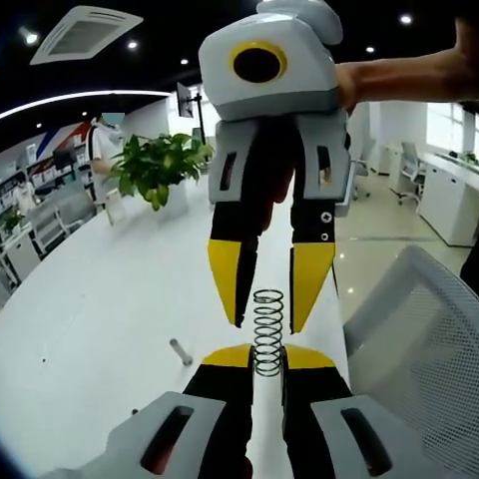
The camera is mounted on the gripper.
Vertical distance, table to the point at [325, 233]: 224 millimetres
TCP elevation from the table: 164 millimetres
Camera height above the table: 277 millimetres
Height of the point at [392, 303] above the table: 73 millimetres
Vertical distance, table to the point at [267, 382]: 0 millimetres
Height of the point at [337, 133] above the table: 271 millimetres
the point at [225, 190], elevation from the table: 241 millimetres
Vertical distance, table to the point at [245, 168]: 252 millimetres
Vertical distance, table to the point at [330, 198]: 239 millimetres
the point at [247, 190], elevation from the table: 239 millimetres
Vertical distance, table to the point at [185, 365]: 0 millimetres
